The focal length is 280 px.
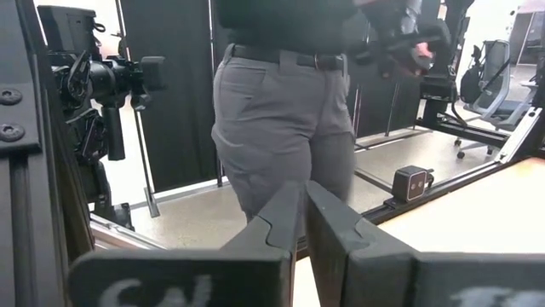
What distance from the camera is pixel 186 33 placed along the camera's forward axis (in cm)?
137.5

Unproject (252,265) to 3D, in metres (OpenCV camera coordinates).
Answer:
(-0.002, 0.014, 0.034)

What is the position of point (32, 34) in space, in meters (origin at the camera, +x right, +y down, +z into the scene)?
(-0.126, -0.063, 0.145)

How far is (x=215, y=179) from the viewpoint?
1745mm

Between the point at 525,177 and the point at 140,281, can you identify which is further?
the point at 525,177

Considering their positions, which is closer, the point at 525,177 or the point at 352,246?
the point at 352,246

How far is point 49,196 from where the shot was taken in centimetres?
11.8

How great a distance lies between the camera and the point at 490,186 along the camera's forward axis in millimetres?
486

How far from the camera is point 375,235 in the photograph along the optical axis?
0.214 ft

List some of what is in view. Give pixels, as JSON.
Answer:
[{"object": "person", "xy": [281, 111]}]

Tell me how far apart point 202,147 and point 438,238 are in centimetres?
142.5

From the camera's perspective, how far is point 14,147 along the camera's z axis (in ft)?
0.381

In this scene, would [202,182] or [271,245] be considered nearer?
[271,245]

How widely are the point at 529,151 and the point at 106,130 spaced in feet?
2.872

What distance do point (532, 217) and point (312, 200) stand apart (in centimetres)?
48.0

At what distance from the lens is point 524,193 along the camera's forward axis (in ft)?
1.507

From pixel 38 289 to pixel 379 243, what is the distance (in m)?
0.123

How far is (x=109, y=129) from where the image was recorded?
42.0 cm
